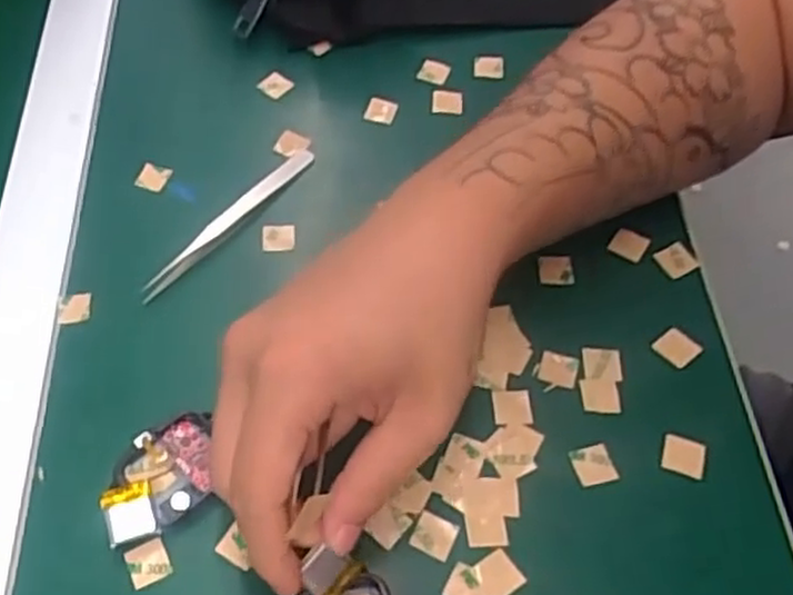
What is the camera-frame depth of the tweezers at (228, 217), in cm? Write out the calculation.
Edge pixels: (142, 296), (310, 150)
Physical span across the view ≈ 10.9 cm
Span in pixels = √((310 − 142)² + (296 − 150)²) = 223 px
Focal length ≈ 810 px
Distance = focal length × physical span / span in pixels = 810 × 10.9 / 223 = 39.6 cm
